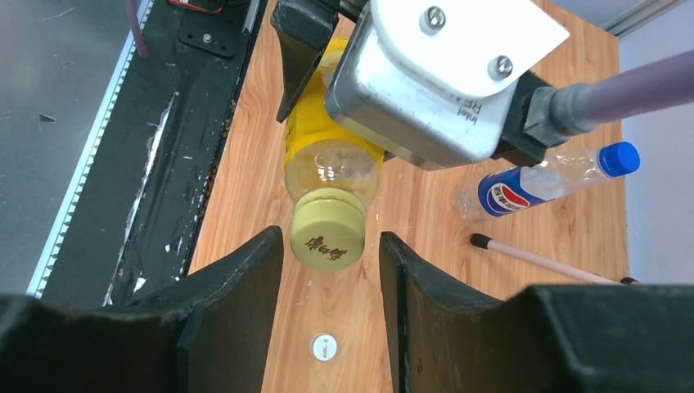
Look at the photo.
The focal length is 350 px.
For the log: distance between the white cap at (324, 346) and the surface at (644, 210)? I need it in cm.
63.4
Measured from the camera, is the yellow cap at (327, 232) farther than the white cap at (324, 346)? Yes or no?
no
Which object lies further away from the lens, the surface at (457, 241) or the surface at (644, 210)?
surface at (644, 210)
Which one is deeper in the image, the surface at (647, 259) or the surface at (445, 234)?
surface at (647, 259)
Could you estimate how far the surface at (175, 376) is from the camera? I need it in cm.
6.3
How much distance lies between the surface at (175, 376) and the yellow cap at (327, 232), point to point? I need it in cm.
8.1
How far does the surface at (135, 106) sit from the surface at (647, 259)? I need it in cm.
83.1
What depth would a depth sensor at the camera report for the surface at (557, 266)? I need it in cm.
42.7
